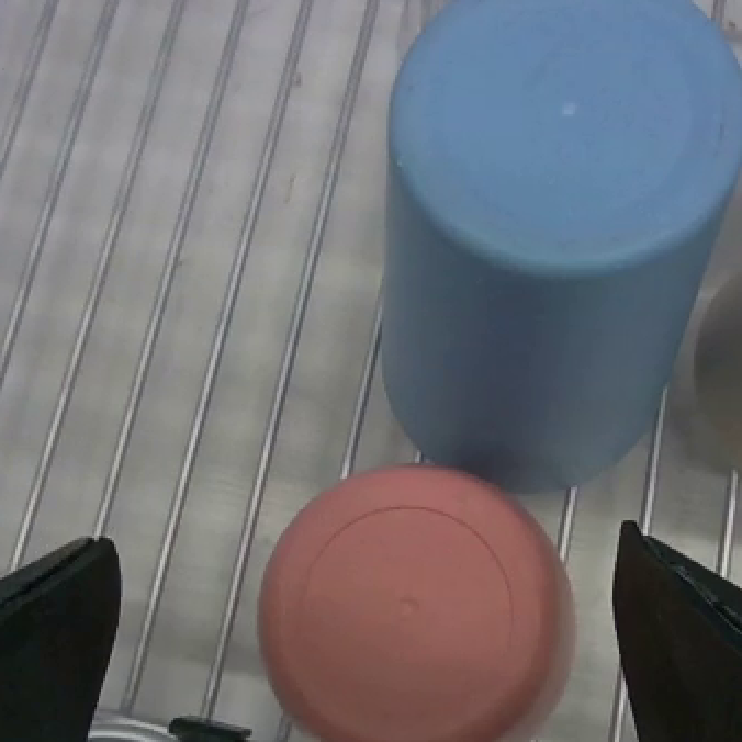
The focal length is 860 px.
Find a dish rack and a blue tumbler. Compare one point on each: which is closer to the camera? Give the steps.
Dish rack: at (47, 297), depth ≈ 32.8 cm
Blue tumbler: at (569, 104), depth ≈ 13.9 cm
Compare the depths: 13.9 < 32.8
Answer: blue tumbler
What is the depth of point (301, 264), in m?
0.324
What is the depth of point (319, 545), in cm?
14.9
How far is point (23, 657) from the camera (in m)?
0.115
